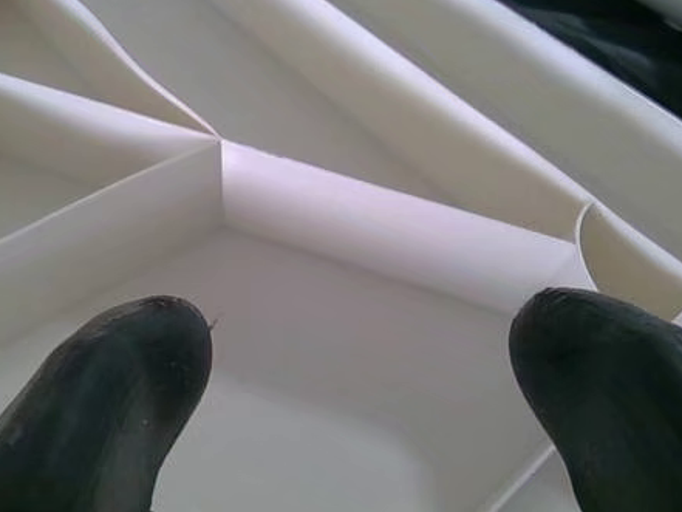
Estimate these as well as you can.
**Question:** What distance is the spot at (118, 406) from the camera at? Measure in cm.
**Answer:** 6.6 cm

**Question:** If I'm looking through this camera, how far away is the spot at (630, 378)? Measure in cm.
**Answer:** 7.2 cm

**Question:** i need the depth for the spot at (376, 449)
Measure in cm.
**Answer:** 17.2 cm

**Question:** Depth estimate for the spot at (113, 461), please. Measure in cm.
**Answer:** 6.3 cm

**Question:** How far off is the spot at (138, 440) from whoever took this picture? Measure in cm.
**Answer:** 7.1 cm

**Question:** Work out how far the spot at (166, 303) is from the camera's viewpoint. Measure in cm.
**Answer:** 9.2 cm

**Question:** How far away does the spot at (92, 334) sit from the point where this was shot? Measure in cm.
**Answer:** 7.7 cm

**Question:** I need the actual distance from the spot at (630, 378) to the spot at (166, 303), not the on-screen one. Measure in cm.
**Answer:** 6.3 cm

